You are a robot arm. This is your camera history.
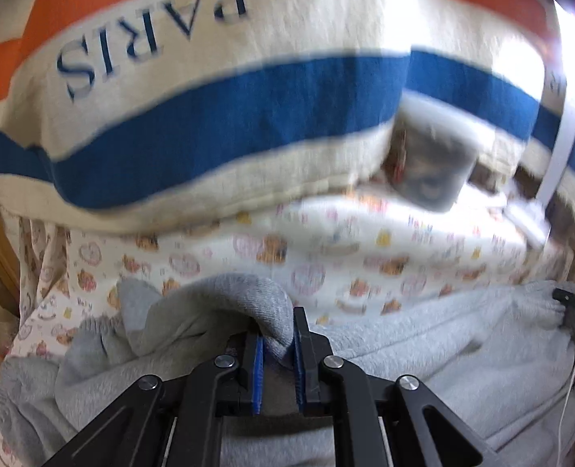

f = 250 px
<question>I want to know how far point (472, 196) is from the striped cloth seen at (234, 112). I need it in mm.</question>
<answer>The distance separating point (472, 196) and the striped cloth seen at (234, 112) is roughly 295 mm.</answer>
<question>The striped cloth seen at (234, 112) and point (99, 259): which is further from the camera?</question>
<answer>Looking at the striped cloth seen at (234, 112) and point (99, 259), the one further back is point (99, 259).</answer>
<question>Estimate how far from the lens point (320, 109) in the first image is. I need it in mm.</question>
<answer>The z-distance from the camera to point (320, 109) in the first image is 152 mm.</answer>
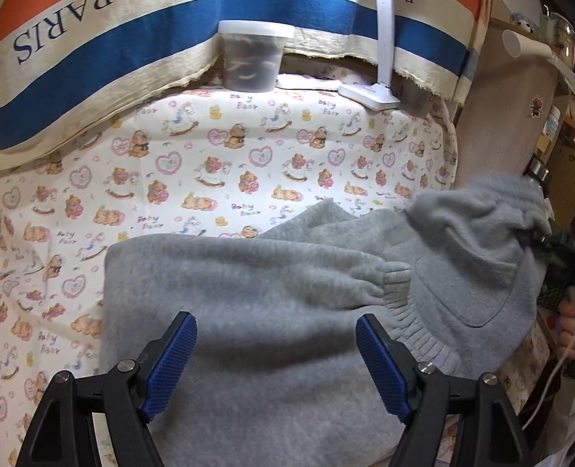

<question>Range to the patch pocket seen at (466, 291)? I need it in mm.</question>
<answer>From where the picture was taken, the patch pocket seen at (466, 291) is about 240 mm away.</answer>
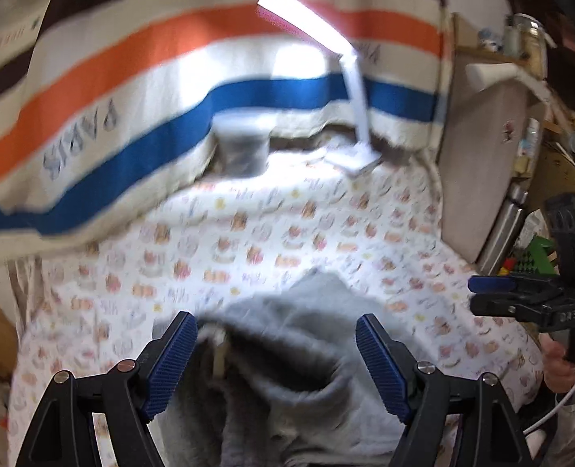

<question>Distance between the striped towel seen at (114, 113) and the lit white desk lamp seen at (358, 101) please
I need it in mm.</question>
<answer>The distance from the striped towel seen at (114, 113) to the lit white desk lamp seen at (358, 101) is 394 mm.</answer>
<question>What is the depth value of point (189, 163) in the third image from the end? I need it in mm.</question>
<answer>Point (189, 163) in the third image from the end has a depth from the camera of 152 mm.</answer>
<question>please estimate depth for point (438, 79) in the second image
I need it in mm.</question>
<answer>From where the picture was taken, point (438, 79) in the second image is about 304 mm away.</answer>
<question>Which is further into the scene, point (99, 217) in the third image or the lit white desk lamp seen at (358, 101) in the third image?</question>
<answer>Between point (99, 217) in the third image and the lit white desk lamp seen at (358, 101) in the third image, the object deeper in the scene is the lit white desk lamp seen at (358, 101) in the third image.</answer>
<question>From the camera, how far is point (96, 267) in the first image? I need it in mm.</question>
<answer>The estimated depth of point (96, 267) in the first image from the camera is 226 mm.</answer>
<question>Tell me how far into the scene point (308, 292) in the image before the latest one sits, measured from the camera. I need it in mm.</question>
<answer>The z-distance from the camera to point (308, 292) in the image before the latest one is 174 mm.</answer>
